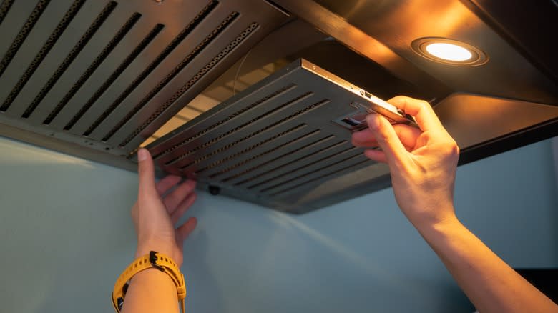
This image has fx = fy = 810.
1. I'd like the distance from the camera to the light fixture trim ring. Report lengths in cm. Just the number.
79.0
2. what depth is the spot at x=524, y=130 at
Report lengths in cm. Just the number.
84.6
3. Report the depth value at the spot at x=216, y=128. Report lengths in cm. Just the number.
84.5
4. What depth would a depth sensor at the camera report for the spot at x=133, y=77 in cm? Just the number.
79.4
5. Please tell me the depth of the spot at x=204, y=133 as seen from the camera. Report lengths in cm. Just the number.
85.9
